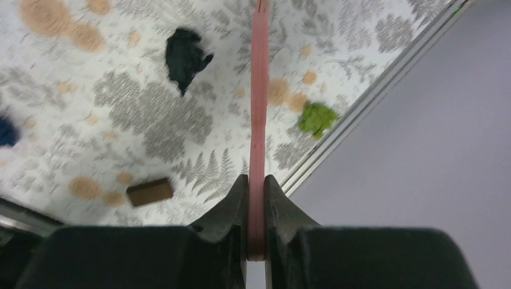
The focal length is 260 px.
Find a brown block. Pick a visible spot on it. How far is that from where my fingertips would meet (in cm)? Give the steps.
Where the fingertips would meet: at (256, 179), depth ≈ 14.9 cm
Brown block: at (147, 192), depth ≈ 37.8 cm
Ahead = object depth − fingertip depth = 37.8 − 14.9 = 22.9 cm
Right of the fingertips ≈ -15.9 cm
Down from the fingertips ≈ 4.8 cm
Distance = √(ahead² + right² + down²) = √(22.9² + (-15.9)² + 4.8²) = 28.3 cm
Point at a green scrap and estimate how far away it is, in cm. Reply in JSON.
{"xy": [318, 120], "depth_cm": 39.8}
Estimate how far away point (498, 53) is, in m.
0.353
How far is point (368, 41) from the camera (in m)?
0.379
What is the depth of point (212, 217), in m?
0.085
